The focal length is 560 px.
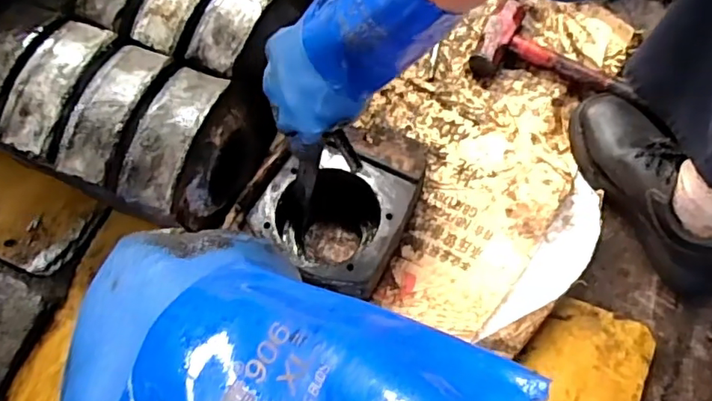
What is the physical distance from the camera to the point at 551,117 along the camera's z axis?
73.2cm

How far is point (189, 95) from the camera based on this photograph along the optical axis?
1.880ft

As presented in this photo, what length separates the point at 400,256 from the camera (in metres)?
0.680

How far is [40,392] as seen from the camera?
62.6cm

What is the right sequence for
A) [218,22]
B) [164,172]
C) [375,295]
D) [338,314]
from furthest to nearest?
1. [375,295]
2. [218,22]
3. [164,172]
4. [338,314]

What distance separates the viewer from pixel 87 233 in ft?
2.295

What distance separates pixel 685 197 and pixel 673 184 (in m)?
0.021

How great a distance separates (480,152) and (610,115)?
0.166m

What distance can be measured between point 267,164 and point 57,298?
11.79 inches

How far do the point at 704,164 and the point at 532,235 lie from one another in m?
0.195

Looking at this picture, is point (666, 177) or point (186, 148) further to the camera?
point (666, 177)

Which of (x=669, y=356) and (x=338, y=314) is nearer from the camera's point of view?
(x=338, y=314)

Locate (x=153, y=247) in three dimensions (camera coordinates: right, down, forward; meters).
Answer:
(-0.078, 0.018, 0.216)

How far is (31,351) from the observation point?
63.8cm

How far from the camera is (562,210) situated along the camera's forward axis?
69.8 centimetres

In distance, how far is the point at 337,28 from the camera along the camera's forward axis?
15.68 inches

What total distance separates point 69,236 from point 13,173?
0.120 metres

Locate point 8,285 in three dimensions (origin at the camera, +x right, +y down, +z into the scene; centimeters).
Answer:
(-40.3, 9.8, 64.8)

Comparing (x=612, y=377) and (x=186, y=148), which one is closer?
(x=186, y=148)

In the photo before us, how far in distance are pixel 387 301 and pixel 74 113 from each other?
39.5cm

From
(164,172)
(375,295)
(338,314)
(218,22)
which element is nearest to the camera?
(338,314)

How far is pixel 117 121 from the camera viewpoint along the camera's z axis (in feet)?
1.814

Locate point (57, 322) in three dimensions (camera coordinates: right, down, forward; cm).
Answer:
(-35.2, 14.3, 65.8)
